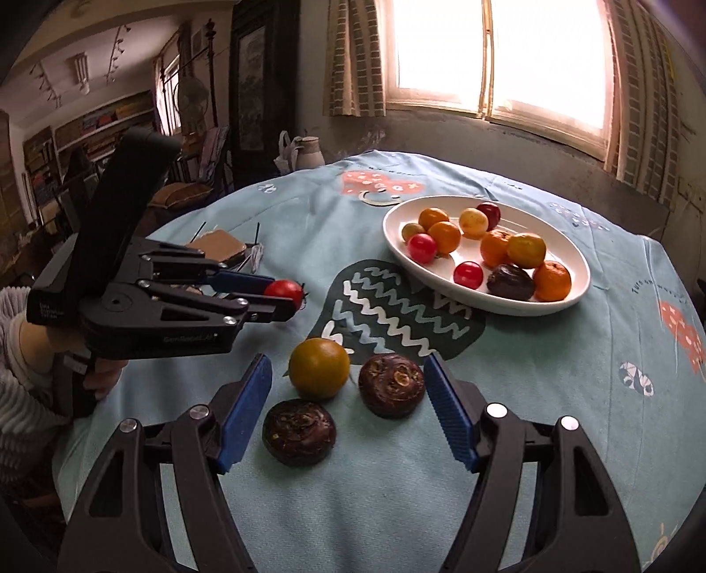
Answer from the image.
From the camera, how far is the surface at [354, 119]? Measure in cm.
roughly 123.1 cm
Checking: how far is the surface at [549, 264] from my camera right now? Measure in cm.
roughly 21.1 cm
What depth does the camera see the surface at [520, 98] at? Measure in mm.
roughly 713 mm
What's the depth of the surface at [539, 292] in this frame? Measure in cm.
roughly 21.3 cm
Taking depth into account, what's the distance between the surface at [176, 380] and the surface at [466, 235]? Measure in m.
roughly 0.350 m
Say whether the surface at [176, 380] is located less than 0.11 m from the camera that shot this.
nope
